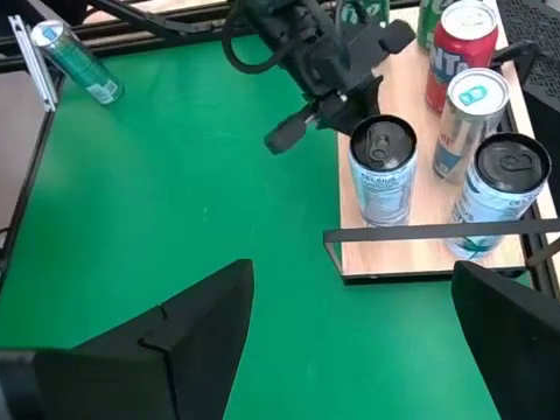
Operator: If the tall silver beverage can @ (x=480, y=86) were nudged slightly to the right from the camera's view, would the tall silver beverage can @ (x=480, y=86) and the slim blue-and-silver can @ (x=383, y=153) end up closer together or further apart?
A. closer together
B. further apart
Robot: B.
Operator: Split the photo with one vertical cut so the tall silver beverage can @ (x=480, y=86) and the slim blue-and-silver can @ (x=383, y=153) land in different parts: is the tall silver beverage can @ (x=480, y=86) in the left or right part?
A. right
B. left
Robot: A.
